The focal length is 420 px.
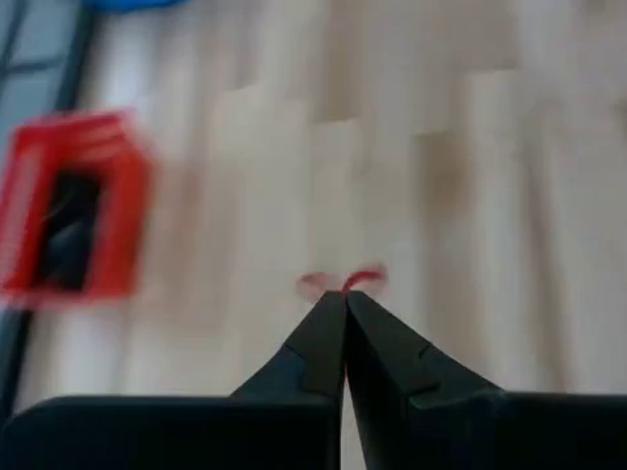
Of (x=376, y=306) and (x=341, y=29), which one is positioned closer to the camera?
(x=376, y=306)

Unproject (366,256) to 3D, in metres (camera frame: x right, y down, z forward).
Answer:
(0.038, 0.015, 0.304)

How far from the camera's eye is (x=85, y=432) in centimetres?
3.5

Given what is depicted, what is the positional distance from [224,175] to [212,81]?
97 mm

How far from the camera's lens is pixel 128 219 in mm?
335

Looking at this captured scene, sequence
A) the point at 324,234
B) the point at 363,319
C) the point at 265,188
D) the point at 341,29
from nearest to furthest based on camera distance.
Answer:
the point at 363,319 → the point at 324,234 → the point at 265,188 → the point at 341,29

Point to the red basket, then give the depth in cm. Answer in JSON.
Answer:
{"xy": [59, 208], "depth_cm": 33.6}

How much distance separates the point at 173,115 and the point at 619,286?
36.7 centimetres

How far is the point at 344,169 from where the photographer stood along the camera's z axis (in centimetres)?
32.8

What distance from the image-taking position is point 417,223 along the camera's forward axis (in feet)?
0.991

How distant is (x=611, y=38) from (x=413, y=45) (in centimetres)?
14.0

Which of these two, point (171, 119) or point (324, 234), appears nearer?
point (324, 234)

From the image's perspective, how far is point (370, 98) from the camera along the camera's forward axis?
0.340m

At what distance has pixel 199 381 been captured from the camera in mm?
307

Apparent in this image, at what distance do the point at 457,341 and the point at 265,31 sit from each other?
1.013ft

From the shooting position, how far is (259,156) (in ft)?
1.146

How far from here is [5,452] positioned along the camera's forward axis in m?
0.035

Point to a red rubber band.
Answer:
[363, 276]

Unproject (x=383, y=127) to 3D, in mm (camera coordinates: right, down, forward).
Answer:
(54, -84, 330)
